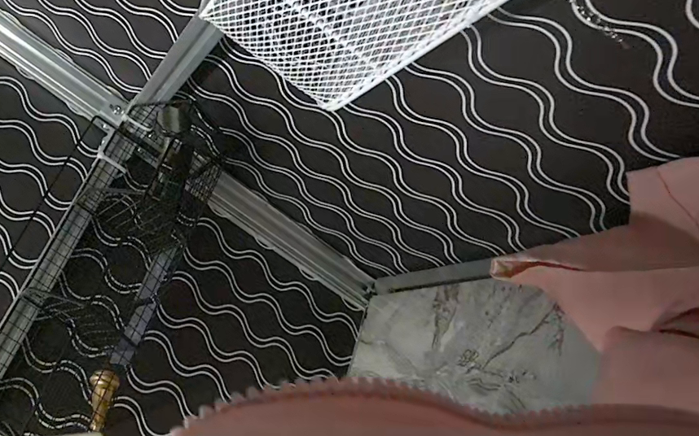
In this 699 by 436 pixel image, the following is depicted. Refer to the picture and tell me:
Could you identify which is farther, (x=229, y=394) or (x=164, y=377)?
(x=229, y=394)

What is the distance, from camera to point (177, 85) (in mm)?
553

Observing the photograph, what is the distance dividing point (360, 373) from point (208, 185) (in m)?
0.29

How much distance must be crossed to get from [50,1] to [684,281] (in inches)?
24.02

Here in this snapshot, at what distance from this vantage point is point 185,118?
0.55 metres

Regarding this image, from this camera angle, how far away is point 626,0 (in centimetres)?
43.7

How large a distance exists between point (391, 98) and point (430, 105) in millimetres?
35

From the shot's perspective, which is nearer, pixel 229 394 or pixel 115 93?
pixel 115 93

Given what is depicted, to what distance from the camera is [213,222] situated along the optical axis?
75.4 cm

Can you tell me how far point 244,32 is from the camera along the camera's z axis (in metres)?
0.33

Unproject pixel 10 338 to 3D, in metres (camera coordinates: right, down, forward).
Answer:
(-0.365, 0.131, 0.531)

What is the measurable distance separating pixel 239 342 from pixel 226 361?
3.1 centimetres

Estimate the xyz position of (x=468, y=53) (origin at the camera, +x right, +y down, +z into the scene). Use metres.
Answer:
(0.089, -0.128, 0.503)

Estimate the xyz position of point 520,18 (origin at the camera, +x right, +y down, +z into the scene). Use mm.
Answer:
(116, -140, 465)

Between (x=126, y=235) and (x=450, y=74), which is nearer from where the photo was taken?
(x=450, y=74)

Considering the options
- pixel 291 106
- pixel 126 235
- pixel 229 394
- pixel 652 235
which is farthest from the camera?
pixel 229 394

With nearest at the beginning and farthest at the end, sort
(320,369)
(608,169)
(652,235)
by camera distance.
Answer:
(652,235) → (608,169) → (320,369)

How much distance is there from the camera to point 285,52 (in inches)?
13.22

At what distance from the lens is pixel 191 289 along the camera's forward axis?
27.97 inches

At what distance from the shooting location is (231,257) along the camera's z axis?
0.76 meters

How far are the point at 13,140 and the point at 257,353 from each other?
418mm

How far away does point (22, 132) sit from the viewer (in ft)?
1.97

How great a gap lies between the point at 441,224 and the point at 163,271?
12.69 inches
